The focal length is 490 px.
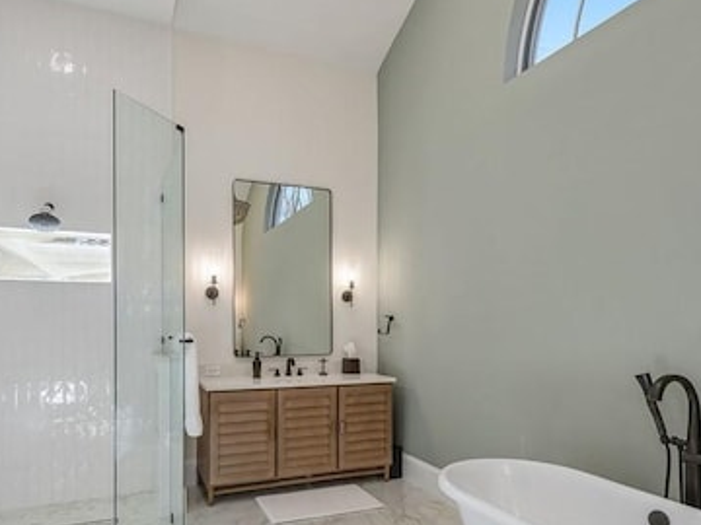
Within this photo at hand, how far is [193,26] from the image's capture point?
3.82 meters

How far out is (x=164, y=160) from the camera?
2554mm

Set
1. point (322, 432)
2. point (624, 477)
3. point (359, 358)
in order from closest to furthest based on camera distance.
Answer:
1. point (624, 477)
2. point (322, 432)
3. point (359, 358)

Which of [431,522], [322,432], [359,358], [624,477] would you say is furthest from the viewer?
[359,358]

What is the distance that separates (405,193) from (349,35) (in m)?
1.34

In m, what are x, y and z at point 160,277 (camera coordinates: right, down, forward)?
(-0.96, 0.09, 2.43)

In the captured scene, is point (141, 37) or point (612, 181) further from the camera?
point (141, 37)

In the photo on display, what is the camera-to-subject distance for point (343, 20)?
13.3ft

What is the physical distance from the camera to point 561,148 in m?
2.69

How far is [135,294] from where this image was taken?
7.37ft

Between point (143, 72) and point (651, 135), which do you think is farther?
point (143, 72)

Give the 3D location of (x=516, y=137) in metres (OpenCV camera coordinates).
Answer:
(0.96, -0.70, 2.99)

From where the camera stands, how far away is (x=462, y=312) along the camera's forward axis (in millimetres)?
3292

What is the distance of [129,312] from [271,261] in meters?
1.75

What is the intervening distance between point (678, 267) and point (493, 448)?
4.81ft

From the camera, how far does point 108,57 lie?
11.5 feet

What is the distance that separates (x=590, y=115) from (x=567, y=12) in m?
0.72

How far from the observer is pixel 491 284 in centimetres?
308

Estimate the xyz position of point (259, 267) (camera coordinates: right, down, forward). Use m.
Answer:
(-0.71, 0.06, 3.83)

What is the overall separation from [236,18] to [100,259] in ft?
6.71

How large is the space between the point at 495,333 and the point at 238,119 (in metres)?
2.50

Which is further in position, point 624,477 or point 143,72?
point 143,72

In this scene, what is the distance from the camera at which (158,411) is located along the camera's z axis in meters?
2.37
